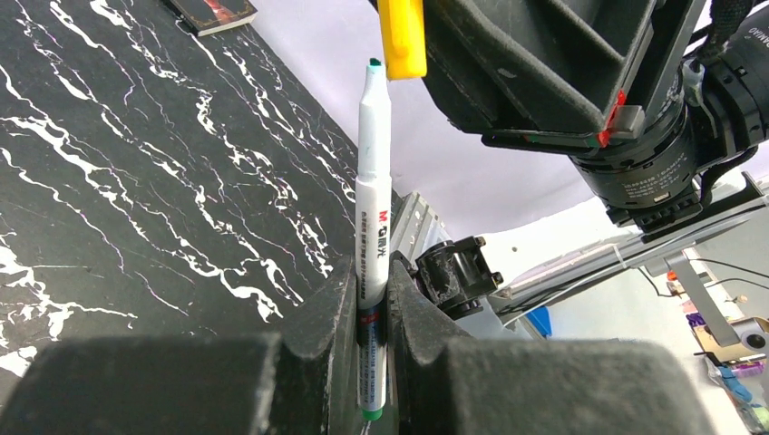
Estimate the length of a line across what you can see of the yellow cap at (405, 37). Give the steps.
True size ≈ 1.1 cm
Edges: (383, 40), (424, 36)
Size in the image = √((424 − 383)² + (40 − 36)²) = 41 px
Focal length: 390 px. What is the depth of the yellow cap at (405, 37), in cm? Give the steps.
Distance from the camera = focal length × true size / size in the image = 390 × 1.1 / 41 = 10.5 cm
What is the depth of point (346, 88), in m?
0.675
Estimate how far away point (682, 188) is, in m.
0.214
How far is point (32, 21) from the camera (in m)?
0.346
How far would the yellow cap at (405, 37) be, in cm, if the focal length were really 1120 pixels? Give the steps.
Distance from the camera = focal length × true size / size in the image = 1120 × 1.1 / 41 = 30.0 cm
